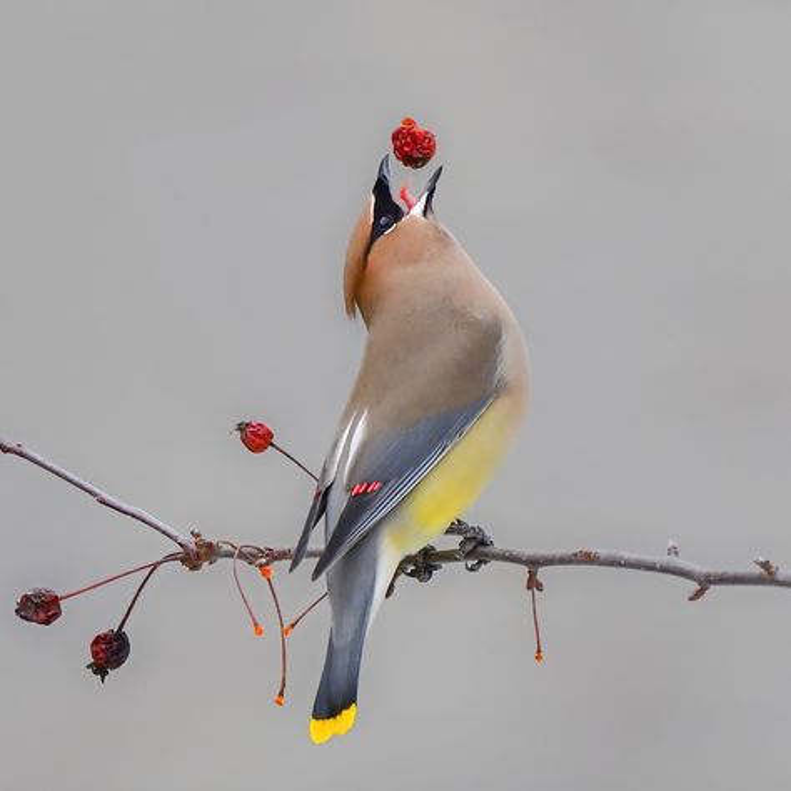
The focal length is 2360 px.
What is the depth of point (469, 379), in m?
0.652
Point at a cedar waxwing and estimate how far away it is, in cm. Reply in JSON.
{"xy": [408, 418], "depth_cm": 63.7}
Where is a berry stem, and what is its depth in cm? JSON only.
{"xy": [282, 633], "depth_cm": 58.0}
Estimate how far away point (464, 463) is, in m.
0.653
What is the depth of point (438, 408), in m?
0.644
